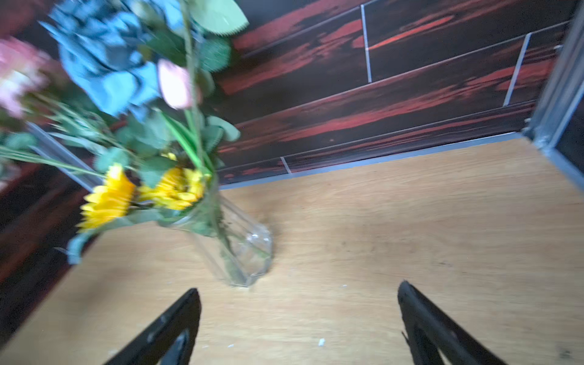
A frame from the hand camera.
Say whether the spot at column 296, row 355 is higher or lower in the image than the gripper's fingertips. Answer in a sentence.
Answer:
In the image, the spot at column 296, row 355 appears lower than the gripper's fingertips.
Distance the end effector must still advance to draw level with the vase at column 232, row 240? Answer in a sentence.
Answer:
Counting only the direction the gripper points, the vase at column 232, row 240 is ahead of the jaw tips by 188 mm.
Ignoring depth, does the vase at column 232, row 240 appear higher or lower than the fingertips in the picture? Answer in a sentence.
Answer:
The vase at column 232, row 240 is higher in the picture.
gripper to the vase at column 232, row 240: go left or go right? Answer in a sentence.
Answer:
The side of the gripper that the vase at column 232, row 240 is on is the left.
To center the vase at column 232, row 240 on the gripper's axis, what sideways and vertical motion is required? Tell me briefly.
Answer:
It's 103 mm left and 135 mm down.
